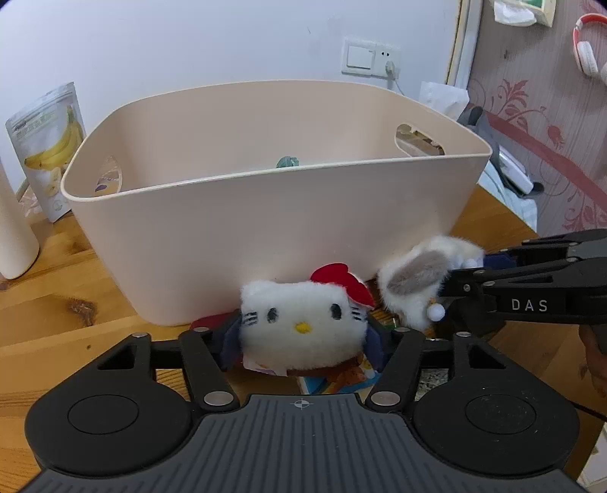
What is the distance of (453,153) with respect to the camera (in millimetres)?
222

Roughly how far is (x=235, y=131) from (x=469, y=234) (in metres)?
0.289

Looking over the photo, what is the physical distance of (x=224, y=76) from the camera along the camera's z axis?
458mm

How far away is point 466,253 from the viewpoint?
182mm

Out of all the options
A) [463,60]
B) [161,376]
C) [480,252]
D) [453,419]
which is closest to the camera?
[453,419]

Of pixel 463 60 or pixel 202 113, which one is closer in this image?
pixel 202 113

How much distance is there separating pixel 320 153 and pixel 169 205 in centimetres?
26.5

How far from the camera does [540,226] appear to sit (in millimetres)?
569

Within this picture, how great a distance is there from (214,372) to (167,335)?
12.9 centimetres

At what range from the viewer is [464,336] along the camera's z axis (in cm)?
8.8

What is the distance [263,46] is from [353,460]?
1.967 feet

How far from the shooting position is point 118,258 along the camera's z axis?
117 millimetres

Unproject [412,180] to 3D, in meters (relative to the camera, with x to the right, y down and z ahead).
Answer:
(0.060, -0.037, 0.142)

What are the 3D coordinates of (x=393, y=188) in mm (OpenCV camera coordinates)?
(48, -32, 142)

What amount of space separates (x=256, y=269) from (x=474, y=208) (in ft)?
1.071

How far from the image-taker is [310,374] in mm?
123

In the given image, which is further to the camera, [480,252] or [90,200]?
[480,252]

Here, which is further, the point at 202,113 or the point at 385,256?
the point at 202,113

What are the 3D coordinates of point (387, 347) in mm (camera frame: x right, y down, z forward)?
(33, 38, 101)

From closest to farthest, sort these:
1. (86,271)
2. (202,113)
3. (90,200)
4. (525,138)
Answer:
(90,200) → (86,271) → (202,113) → (525,138)

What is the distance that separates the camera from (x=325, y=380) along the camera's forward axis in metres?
0.141

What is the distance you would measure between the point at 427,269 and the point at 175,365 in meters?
0.158

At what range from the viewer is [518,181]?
48.2 cm
